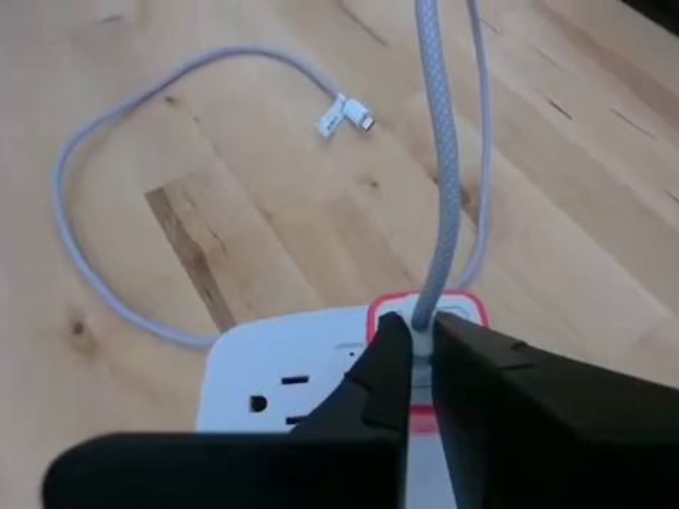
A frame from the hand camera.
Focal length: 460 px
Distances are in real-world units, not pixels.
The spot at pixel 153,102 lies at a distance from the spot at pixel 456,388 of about 7.0 inches.
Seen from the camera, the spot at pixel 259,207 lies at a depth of 6.9 inches.
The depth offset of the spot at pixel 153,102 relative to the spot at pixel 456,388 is 4.8 inches.
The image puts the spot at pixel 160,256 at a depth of 6.5 inches.
